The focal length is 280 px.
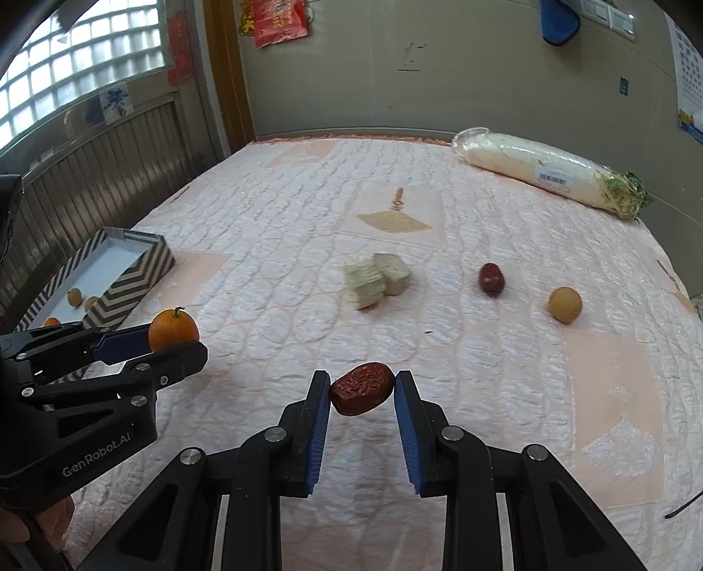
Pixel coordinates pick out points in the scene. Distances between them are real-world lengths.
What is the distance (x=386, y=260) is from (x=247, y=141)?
762mm

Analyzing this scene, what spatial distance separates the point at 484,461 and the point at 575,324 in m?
0.18

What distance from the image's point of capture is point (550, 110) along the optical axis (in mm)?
460

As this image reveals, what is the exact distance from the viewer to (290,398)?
15.3cm

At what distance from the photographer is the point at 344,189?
349mm

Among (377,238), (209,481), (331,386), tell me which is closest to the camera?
(209,481)

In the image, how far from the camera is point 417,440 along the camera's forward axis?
2.88 inches

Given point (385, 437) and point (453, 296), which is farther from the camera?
point (453, 296)

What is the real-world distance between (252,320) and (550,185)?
417 mm

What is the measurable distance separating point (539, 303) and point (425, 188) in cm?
21.1

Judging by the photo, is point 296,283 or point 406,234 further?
point 406,234

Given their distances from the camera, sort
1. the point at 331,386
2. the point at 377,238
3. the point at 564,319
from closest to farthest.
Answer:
the point at 331,386
the point at 564,319
the point at 377,238

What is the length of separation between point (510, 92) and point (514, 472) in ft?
2.44

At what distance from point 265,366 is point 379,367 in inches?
3.38

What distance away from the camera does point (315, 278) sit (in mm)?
228

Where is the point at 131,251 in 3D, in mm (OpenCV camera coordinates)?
(-303, -53, 303)

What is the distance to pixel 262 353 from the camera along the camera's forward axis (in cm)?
17.7

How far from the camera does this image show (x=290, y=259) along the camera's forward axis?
250 mm

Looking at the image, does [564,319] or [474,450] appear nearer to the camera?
[474,450]

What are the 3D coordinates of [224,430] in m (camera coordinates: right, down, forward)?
(-0.075, 0.083, 0.138)

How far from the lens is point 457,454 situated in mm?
63

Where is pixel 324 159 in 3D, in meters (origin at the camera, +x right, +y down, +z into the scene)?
(-0.047, -0.214, 0.448)

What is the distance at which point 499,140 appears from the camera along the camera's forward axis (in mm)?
336
